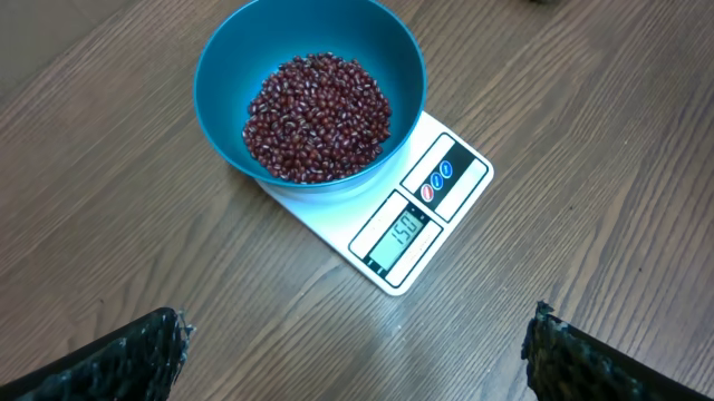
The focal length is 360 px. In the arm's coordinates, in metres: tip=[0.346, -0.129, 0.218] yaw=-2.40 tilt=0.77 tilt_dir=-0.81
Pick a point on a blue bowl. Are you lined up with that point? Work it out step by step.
Blue bowl: pixel (223, 67)
Going straight down, the gripper lands at: (362, 322)
Offset right in the image ≈ -0.109 m
Offset up in the image ≈ 0.191 m
Image right, in the arm's axes = (cos(yaw), sin(yaw)) = (cos(-2.40), sin(-2.40)) = (-0.737, -0.675)
Image up, in the arm's axes = (-sin(yaw), cos(yaw)) = (0.675, -0.737)
Move = offset right * image right + offset up * image up = -0.109 * (-0.737, -0.675) + 0.191 * (0.675, -0.737) = (0.209, -0.067) m
Target = tip + move = (0.346, -0.129) + (0.209, -0.067) = (0.555, -0.196) m
Length of the move = sqrt(0.209^2 + (-0.067)^2) = 0.219 m
Lined up (within 0.02 m)? 0.219 >= 0.02, so no
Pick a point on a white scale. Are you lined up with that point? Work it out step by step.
White scale: pixel (447, 212)
Going straight down, the gripper lands at: (362, 322)
Offset right in the image ≈ 0.074 m
Offset up in the image ≈ 0.093 m
Image right, in the arm's axes = (cos(yaw), sin(yaw)) = (cos(-2.40), sin(-2.40)) = (-0.737, -0.675)
Image up, in the arm's axes = (-sin(yaw), cos(yaw)) = (0.675, -0.737)
Move = offset right * image right + offset up * image up = 0.074 * (-0.737, -0.675) + 0.093 * (0.675, -0.737) = (0.008, -0.118) m
Target = tip + move = (0.346, -0.129) + (0.008, -0.118) = (0.354, -0.247) m
Length of the move = sqrt(0.008^2 + (-0.118)^2) = 0.118 m
Lined up (within 0.02 m)? 0.118 >= 0.02, so no
